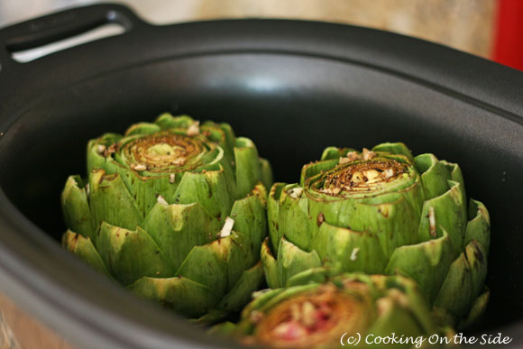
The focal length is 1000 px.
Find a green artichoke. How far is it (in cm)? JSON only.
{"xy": [382, 225], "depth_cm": 45.1}
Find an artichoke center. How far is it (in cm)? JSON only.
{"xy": [308, 319], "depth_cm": 37.8}
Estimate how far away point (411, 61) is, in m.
0.56
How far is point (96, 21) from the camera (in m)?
0.62
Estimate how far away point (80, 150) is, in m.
0.57
